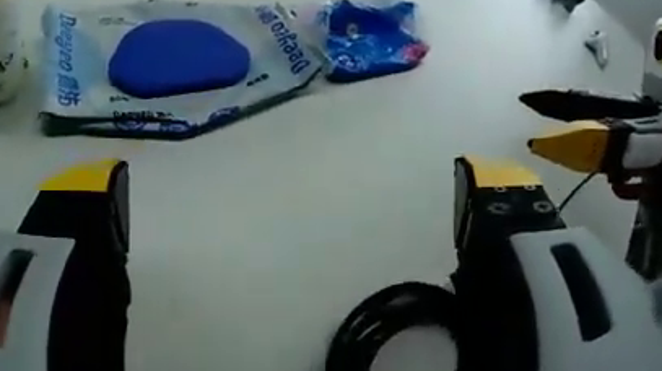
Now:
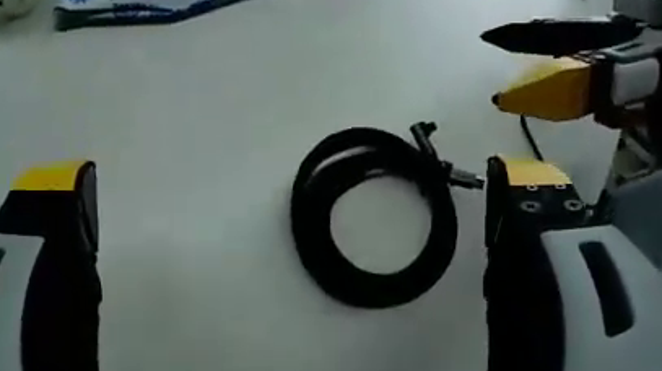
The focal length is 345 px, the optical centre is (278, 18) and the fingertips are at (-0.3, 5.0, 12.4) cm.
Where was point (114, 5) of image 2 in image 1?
[115, 114]
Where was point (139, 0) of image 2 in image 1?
[144, 106]
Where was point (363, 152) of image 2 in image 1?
[407, 301]
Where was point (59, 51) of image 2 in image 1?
[48, 157]
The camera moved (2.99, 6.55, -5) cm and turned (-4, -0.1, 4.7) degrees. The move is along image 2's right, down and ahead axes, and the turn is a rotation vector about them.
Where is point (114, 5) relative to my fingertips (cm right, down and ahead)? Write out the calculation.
In image 1: (115, 114)
Lens distortion: too large to triangulate
Estimated depth: about 25.2 cm
Right of the camera: about -13.0 cm
Down from the camera: about -1.0 cm
Offset = (right, down, depth) - fingertips = (-13.0, -1.0, 25.2) - (-0.3, 5.0, 12.4) = (-12.7, -6.0, 12.8) cm
Is that point where the fingertips would close? no
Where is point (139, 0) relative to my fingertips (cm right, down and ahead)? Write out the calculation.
In image 1: (144, 106)
Lens distortion: too large to triangulate
Estimated depth: about 27.2 cm
Right of the camera: about -11.7 cm
Down from the camera: about -1.5 cm
Offset = (right, down, depth) - fingertips = (-11.7, -1.5, 27.2) - (-0.3, 5.0, 12.4) = (-11.4, -6.5, 14.8) cm
Is that point where the fingertips would close? no
